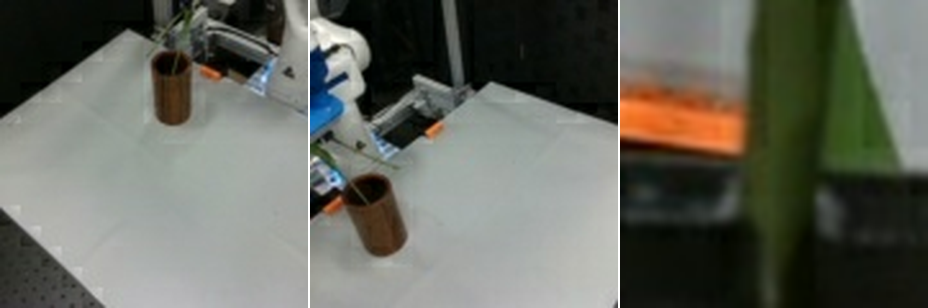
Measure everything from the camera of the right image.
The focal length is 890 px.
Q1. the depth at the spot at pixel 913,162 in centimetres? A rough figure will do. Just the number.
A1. 34

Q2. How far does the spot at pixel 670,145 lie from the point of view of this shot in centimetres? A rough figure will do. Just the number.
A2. 31

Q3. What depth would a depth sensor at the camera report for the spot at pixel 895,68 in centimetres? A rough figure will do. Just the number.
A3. 33

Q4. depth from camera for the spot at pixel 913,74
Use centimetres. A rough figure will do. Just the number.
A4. 33

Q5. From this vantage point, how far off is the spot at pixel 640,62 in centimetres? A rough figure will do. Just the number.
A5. 31

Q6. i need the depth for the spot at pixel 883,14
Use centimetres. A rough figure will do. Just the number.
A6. 31

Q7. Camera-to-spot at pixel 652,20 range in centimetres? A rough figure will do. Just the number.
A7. 30

